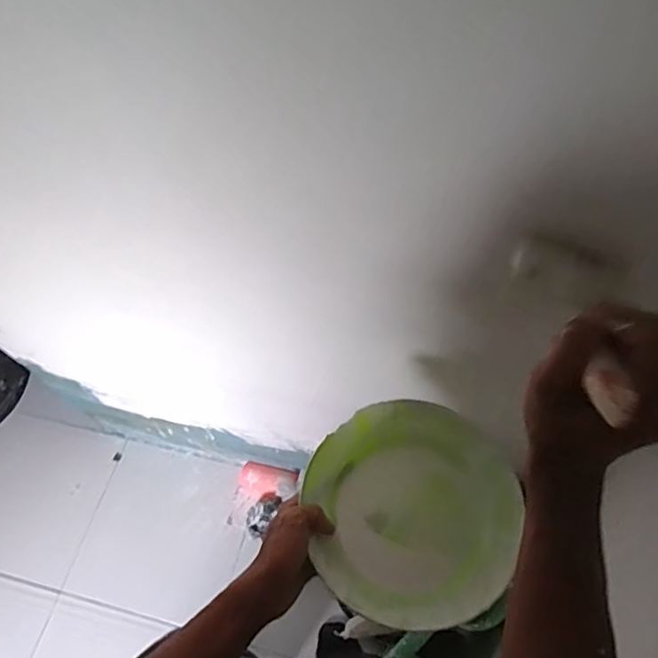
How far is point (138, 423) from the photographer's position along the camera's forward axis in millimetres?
1343

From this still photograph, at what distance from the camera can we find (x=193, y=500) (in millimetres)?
1428

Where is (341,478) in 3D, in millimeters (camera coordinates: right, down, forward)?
(14, 160, 562)

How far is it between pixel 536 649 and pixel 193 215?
99.4 centimetres

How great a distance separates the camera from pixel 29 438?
152.8 cm

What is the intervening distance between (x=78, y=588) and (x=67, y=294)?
0.814 meters

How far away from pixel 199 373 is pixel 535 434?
1003mm

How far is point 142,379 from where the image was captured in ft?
3.869

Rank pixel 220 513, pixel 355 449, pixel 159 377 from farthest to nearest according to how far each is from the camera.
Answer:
pixel 220 513 → pixel 159 377 → pixel 355 449

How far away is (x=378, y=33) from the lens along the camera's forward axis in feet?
3.384

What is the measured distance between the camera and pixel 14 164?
2.802ft

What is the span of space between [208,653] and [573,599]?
0.958 feet

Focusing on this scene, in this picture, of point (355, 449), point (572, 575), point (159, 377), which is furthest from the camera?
point (159, 377)

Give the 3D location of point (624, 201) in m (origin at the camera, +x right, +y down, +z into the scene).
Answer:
(0.397, -0.170, 0.717)

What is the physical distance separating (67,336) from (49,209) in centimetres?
25.9

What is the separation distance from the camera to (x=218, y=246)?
116.3 cm

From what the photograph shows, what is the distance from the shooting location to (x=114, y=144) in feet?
3.126

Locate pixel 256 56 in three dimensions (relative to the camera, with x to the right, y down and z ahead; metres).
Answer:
(-0.134, -0.506, 1.003)

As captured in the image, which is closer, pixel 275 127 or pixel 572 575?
pixel 572 575

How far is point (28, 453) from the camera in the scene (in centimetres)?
151.6

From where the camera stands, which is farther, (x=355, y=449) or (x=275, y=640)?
(x=275, y=640)

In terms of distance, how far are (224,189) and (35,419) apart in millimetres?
951

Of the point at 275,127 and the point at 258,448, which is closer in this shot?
the point at 275,127
